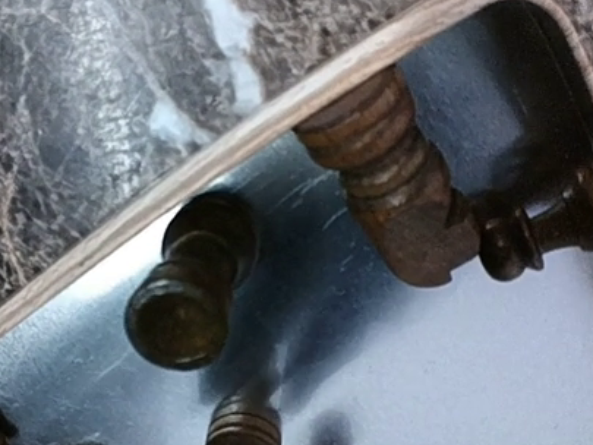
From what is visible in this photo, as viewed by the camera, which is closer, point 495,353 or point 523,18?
point 523,18

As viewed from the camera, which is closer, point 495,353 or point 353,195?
point 353,195

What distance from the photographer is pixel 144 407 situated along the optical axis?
0.103m

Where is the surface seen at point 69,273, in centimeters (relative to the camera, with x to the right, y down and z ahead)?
(-3.7, 0.8, 7.6)

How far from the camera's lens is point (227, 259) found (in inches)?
2.90

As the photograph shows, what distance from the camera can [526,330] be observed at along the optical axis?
0.096m

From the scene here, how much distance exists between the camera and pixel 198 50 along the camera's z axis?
0.251 ft

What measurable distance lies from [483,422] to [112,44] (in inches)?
4.34

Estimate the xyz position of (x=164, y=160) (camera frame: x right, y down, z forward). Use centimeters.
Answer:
(-2.2, -1.1, 8.3)

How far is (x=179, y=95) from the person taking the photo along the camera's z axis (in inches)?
3.12

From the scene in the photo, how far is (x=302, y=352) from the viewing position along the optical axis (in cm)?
9.7

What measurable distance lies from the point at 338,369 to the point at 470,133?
2.07 inches

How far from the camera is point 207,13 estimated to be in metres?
0.074

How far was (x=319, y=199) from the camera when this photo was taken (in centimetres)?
8.5

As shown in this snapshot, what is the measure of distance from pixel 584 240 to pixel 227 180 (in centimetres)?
6.1

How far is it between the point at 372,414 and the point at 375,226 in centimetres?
5.2

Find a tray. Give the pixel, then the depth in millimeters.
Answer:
[480,395], 102 millimeters
